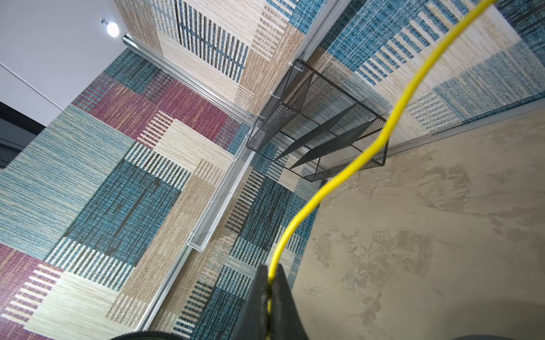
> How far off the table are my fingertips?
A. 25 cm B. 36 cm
B
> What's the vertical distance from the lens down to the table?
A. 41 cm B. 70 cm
A
